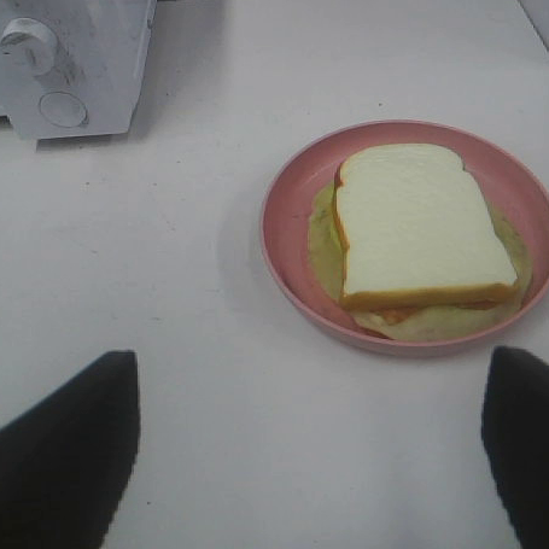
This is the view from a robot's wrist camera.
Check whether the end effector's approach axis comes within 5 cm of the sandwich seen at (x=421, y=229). no
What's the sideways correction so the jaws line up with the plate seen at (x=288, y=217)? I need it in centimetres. The arm's lateral step to align the jaws with the plate seen at (x=288, y=217) is 1.0 cm to the left.
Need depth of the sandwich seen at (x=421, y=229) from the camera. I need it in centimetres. In this image, the depth of the sandwich seen at (x=421, y=229) is roughly 39.1 cm.
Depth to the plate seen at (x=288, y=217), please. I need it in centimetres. From the lens, the plate seen at (x=288, y=217) is about 45.6 cm away.
